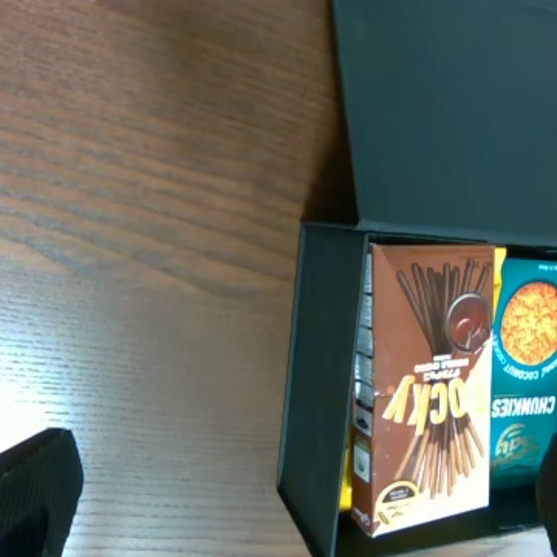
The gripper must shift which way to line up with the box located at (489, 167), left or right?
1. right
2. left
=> 1.
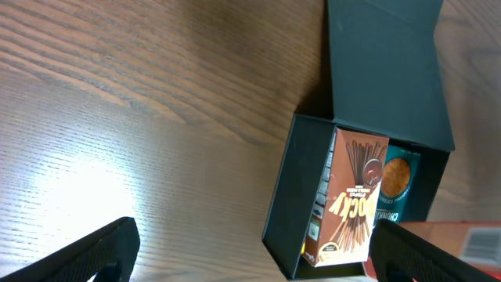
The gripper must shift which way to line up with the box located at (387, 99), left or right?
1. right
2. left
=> 1.
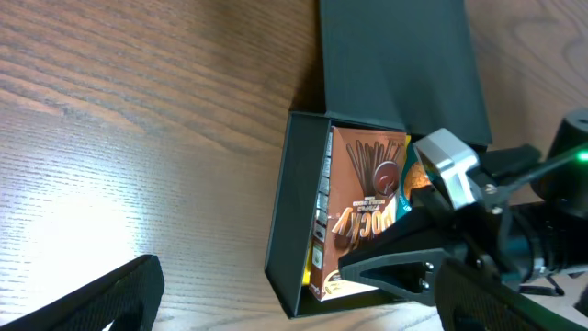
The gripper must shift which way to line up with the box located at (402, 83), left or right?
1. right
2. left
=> 1.
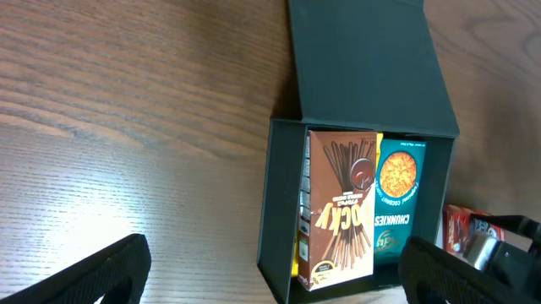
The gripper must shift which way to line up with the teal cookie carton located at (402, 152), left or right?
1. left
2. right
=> 2.
